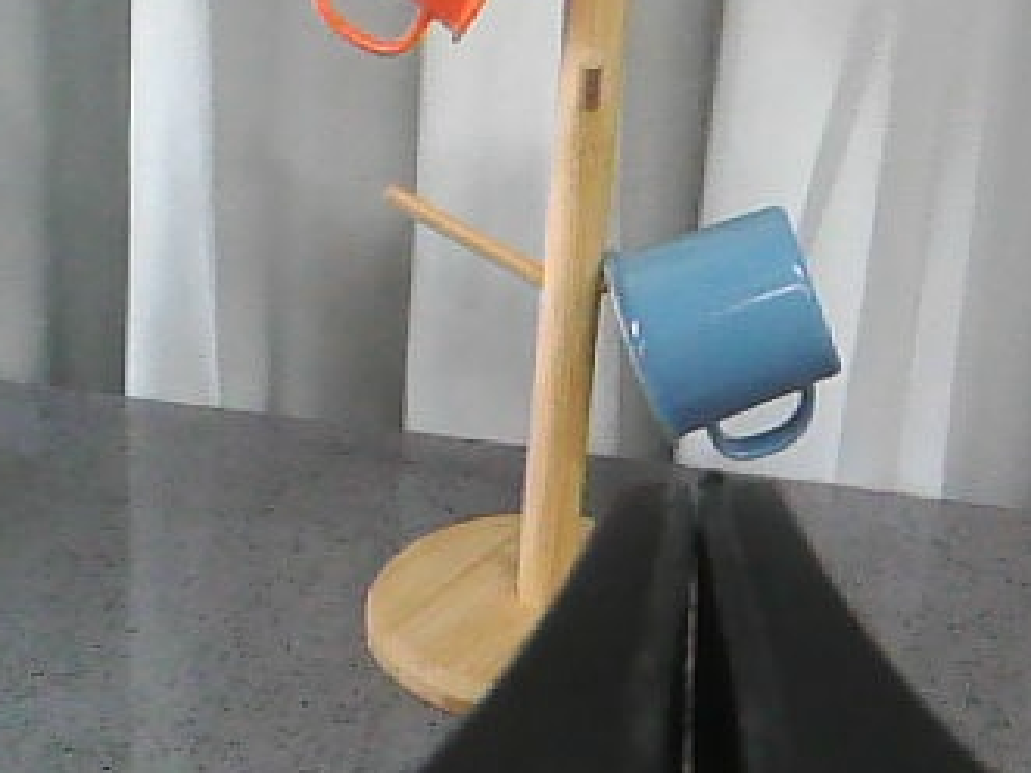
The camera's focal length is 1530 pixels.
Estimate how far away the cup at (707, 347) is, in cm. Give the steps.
Actual size ≈ 6.7 cm
Edges: (637, 372), (820, 309)
Size in the image = √((820 − 637)² + (372 − 309)²) = 194 px
Distance from the camera = focal length × actual size ÷ size in the image = 1530 × 6.7 ÷ 194 = 52.8 cm
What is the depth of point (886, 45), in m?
0.648
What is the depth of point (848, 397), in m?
0.704
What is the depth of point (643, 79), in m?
0.698
